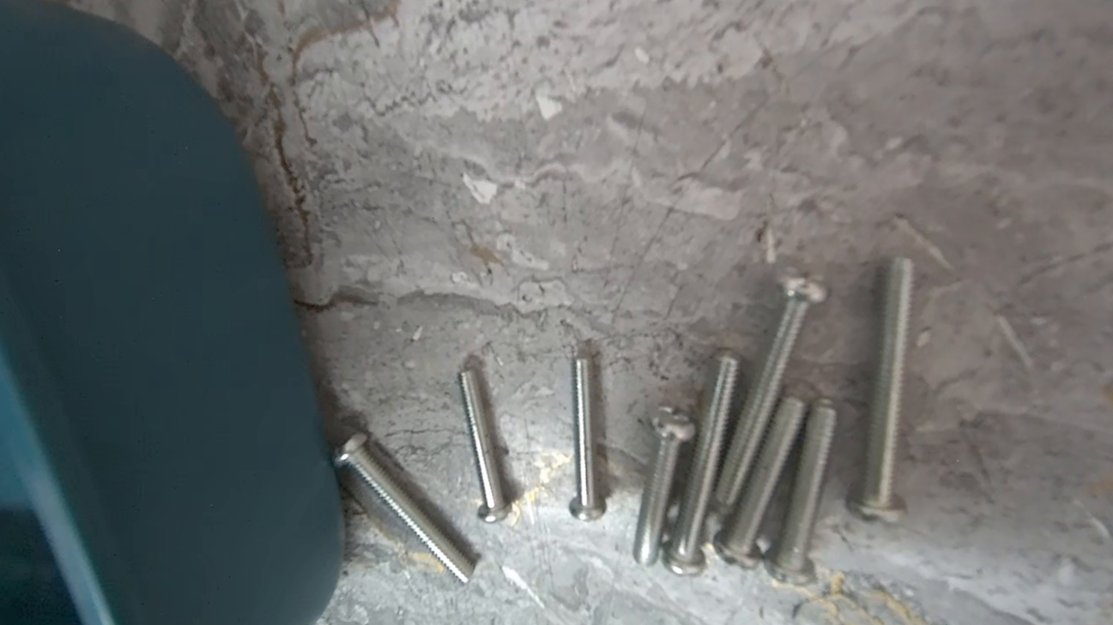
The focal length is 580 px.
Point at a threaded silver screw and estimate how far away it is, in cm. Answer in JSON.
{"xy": [686, 561], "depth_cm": 11.7}
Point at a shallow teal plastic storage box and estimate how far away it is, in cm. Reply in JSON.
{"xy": [51, 507], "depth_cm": 8.0}
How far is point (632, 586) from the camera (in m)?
0.131
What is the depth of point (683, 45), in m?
0.096
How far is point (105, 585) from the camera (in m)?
0.084
